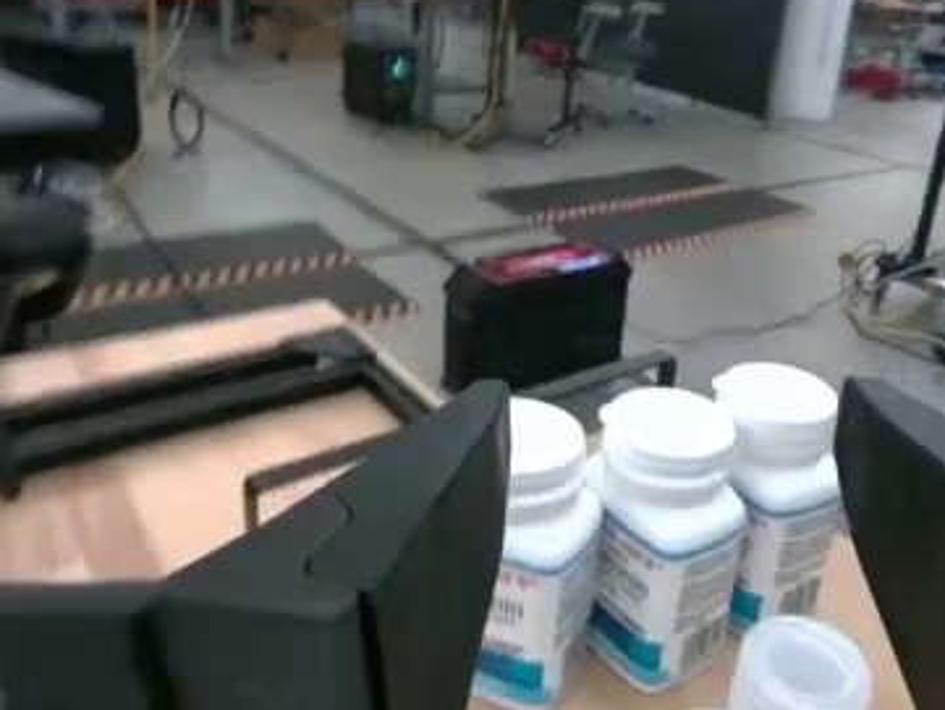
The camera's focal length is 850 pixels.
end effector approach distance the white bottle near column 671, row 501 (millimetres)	112
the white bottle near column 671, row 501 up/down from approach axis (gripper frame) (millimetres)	down 94
